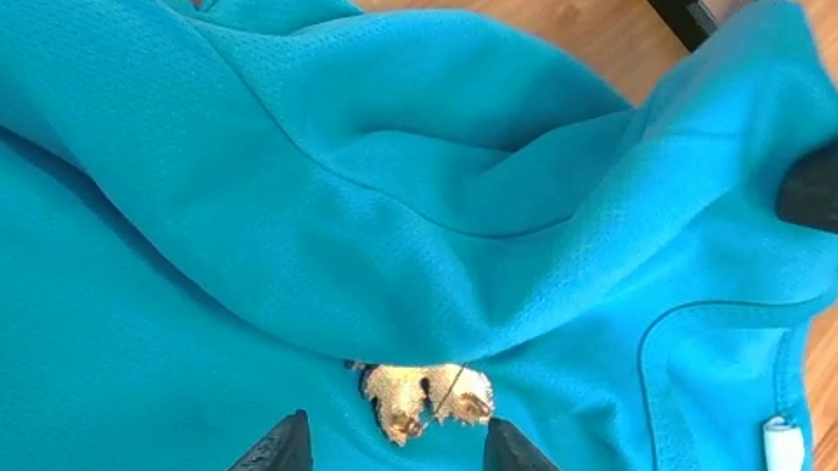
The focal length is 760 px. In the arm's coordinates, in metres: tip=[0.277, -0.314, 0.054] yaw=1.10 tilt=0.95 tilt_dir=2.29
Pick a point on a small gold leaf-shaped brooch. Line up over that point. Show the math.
Small gold leaf-shaped brooch: at (398, 387)
Where the gripper would land: (316, 407)
Offset right in the picture: about 0.019 m
Offset up in the picture: about 0.004 m
Picture right, in the arm's axes = (cos(yaw), sin(yaw)) = (cos(1.10), sin(1.10)) = (0.454, 0.891)
Picture up, in the arm's axes = (-sin(yaw), cos(yaw)) = (-0.891, 0.454)
Move = offset right * picture right + offset up * picture up = 0.019 * (0.454, 0.891) + 0.004 * (-0.891, 0.454) = (0.005, 0.019) m
New position = tip + move = (0.277, -0.314) + (0.005, 0.019) = (0.282, -0.295) m
Length of the move = sqrt(0.005^2 + 0.019^2) = 0.01965 m
Already lined up (within 0.02 m)? 0.01965 < 0.02, so yes
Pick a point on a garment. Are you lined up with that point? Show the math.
Garment: at (58, 203)
Where the gripper would land: (316, 407)
Offset right in the picture: about -0.059 m
Offset up in the picture: about 0.045 m
Picture right, in the arm's axes = (cos(yaw), sin(yaw)) = (cos(1.10), sin(1.10)) = (0.454, 0.891)
Picture up, in the arm's axes = (-sin(yaw), cos(yaw)) = (-0.891, 0.454)
Move = offset right * picture right + offset up * picture up = -0.059 * (0.454, 0.891) + 0.045 * (-0.891, 0.454) = (-0.067, -0.032) m
New position = tip + move = (0.277, -0.314) + (-0.067, -0.032) = (0.210, -0.346) m
Length of the move = sqrt((-0.067)^2 + (-0.032)^2) = 0.074 m
Lined up (within 0.02 m)? 0.074 >= 0.02, so no
